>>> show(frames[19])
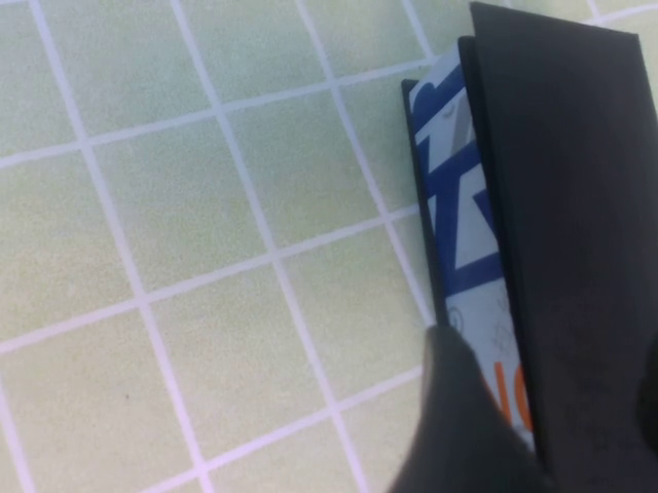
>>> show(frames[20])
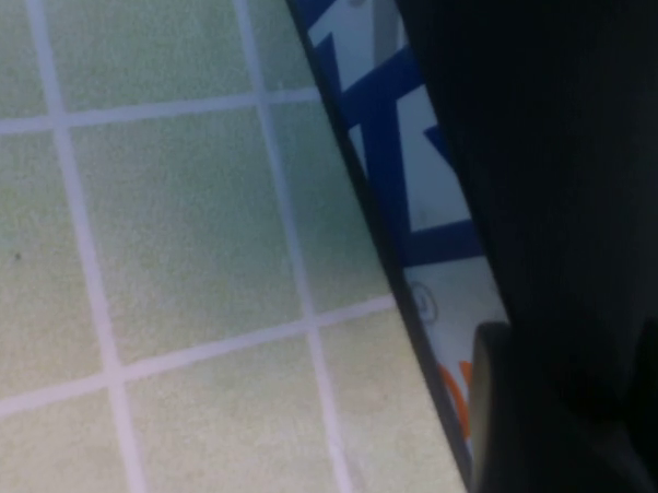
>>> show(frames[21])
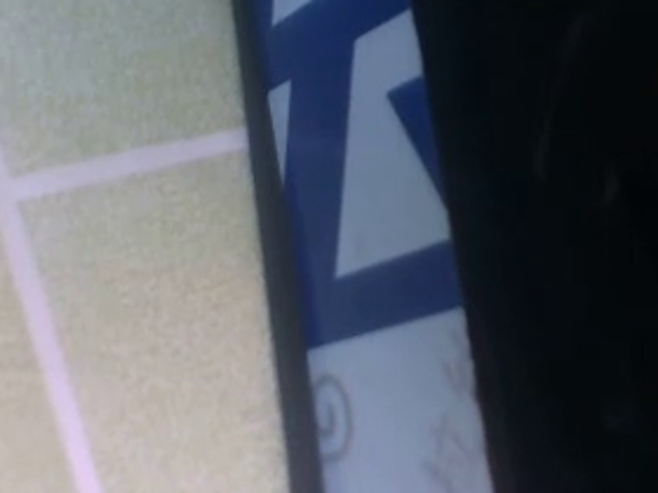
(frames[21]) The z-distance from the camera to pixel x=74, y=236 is 16.0 centimeters.
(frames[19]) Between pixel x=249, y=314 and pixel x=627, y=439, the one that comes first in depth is pixel x=627, y=439.
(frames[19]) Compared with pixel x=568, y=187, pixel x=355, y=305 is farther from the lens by 3.7 centimeters.
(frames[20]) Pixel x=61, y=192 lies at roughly 12.0 centimeters from the camera.
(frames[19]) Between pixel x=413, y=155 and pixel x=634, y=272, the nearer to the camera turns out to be pixel x=634, y=272.
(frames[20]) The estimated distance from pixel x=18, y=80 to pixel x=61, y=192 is 2.1 centimeters.
